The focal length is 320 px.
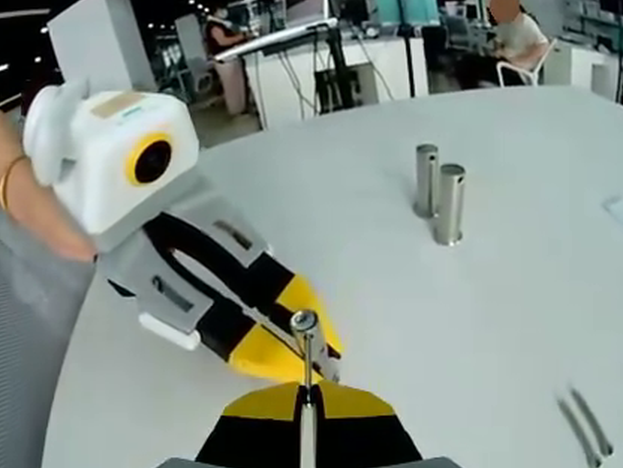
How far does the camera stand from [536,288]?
192mm

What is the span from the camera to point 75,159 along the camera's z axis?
108 mm

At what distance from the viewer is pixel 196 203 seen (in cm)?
17.5

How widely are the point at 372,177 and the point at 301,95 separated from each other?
67.07 inches

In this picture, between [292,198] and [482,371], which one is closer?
[482,371]

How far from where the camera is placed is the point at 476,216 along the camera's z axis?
26.9 centimetres

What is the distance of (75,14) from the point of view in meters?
2.34

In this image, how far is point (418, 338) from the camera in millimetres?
188

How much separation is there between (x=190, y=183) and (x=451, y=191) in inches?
7.06

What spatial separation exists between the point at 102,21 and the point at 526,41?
14.069 feet

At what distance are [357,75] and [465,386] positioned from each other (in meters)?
2.40

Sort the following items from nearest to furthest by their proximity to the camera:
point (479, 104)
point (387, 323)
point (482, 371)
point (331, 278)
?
point (482, 371), point (387, 323), point (331, 278), point (479, 104)

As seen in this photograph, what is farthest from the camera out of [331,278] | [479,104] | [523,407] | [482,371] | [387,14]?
[387,14]

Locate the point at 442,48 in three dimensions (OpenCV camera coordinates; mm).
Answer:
(1853, -2565, 3593)

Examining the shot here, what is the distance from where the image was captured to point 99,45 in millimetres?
2680

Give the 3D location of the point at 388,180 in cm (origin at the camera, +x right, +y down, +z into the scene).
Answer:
(8.7, -6.0, 34.7)

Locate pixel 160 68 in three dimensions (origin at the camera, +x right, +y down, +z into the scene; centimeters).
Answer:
(-226.8, -257.4, 399.3)

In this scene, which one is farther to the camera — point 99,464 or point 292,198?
point 292,198

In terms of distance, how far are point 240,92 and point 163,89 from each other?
5.749 ft

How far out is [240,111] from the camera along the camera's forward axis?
3495mm

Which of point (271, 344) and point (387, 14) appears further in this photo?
point (387, 14)

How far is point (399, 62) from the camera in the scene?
1.81 meters

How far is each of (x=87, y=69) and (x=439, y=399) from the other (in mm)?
4383
